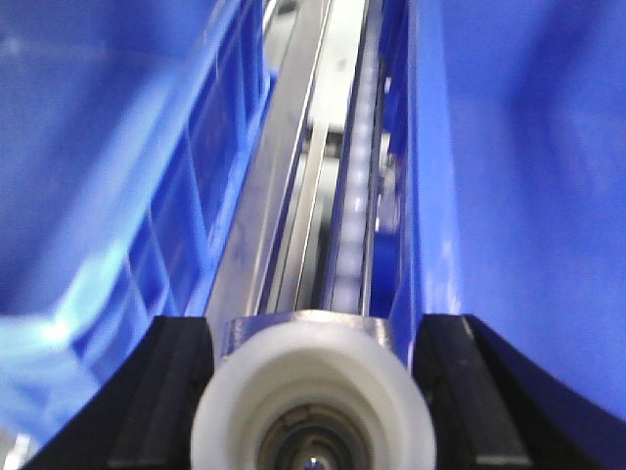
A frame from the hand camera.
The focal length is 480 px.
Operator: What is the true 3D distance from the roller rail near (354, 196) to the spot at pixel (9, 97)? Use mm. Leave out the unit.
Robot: 377
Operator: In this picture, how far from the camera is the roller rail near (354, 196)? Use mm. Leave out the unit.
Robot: 480
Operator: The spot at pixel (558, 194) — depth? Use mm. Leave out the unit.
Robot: 461
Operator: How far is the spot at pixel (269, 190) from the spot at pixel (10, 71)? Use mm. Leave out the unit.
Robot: 339
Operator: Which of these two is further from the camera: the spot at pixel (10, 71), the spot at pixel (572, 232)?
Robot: spot at pixel (10, 71)
